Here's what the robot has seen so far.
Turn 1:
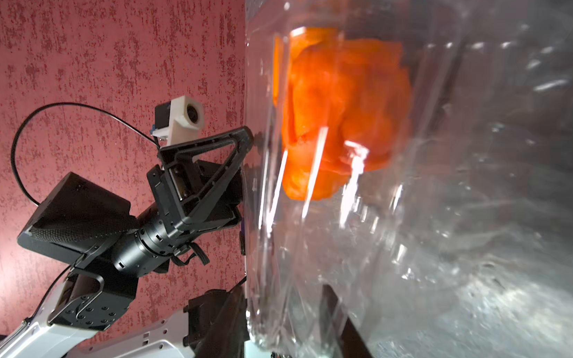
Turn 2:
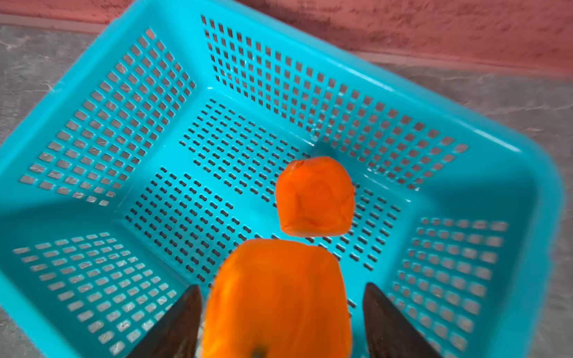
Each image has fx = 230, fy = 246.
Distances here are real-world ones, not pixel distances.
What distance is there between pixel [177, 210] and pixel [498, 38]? ~40.8 cm
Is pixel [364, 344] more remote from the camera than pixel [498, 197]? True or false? True
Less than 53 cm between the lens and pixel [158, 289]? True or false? True
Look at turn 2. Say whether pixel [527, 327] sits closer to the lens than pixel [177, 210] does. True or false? True
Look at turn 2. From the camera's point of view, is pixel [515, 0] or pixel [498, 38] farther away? Pixel [498, 38]
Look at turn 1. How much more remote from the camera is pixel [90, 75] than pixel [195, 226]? ~31.7 cm
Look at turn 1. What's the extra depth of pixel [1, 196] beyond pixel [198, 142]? ~29.5 cm
